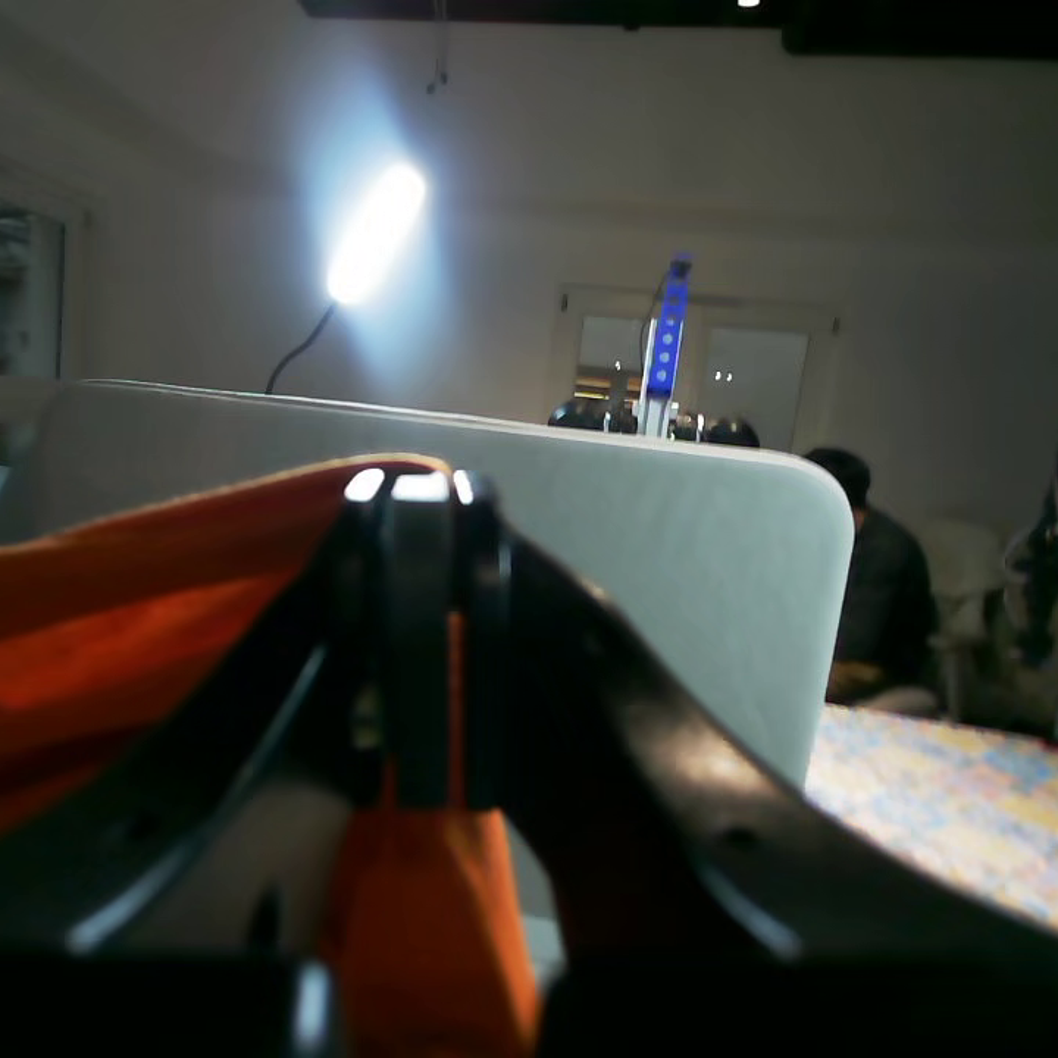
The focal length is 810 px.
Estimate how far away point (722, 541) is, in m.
0.667
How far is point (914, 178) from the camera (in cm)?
314.5
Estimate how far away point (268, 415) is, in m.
0.727
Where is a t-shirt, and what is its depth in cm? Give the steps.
Pixel: (888, 619)
Edge pixels: (879, 666), (905, 529)
Apparent span = √((905 - 879)² + (666 - 529)²) = 139 px
Real span ≈ 44.3 cm
Distance from the camera = focal length × real span / apparent span = 810 × 44.3 / 139 = 258.2 cm
